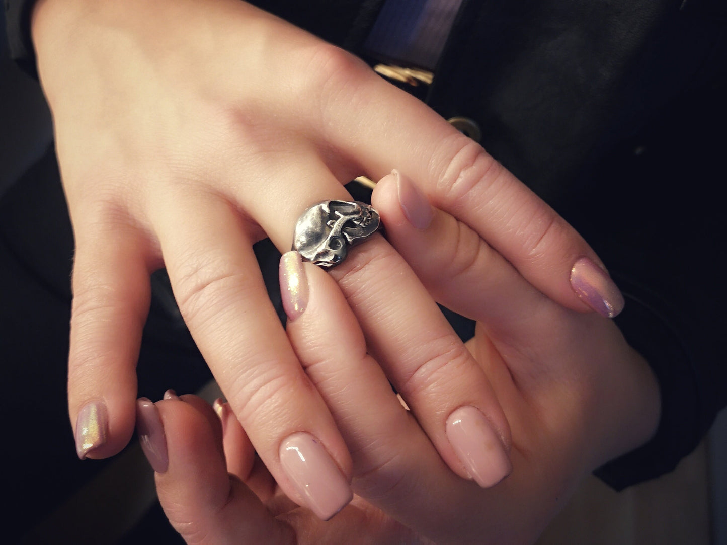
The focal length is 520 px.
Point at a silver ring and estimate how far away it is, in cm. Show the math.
Location: (333, 231)
Edge pixels: (293, 249), (376, 211)
Size in pixels = sqrt((376 - 293)**2 + (249 - 211)**2) = 91 px
True size ~ 2.2 cm
Distance from the camera = focal length * true size / size in pixels = 520 * 2.2 / 91 = 12.6 cm
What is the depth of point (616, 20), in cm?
15.6
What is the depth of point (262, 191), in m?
0.138
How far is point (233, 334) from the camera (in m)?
0.127
